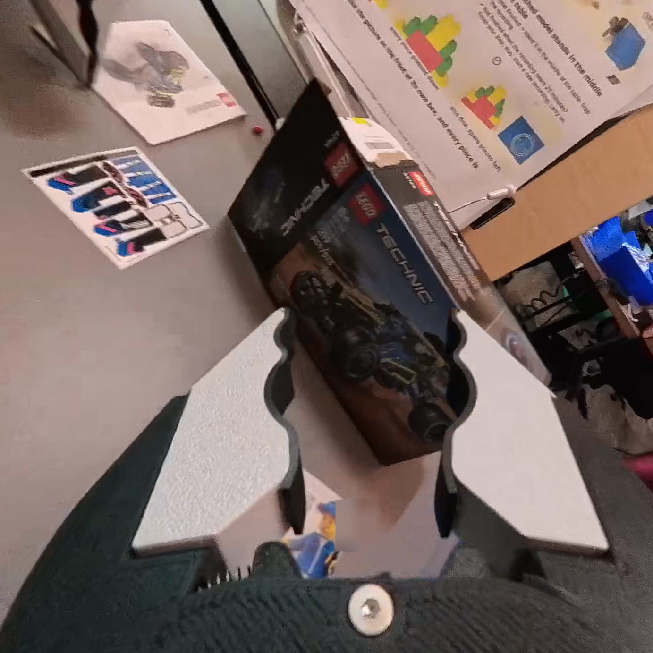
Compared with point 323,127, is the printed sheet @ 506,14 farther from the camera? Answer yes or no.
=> Yes
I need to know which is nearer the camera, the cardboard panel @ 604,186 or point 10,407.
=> Point 10,407
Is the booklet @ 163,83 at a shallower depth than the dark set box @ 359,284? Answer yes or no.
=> No
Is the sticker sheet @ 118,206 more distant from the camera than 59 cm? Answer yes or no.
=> No
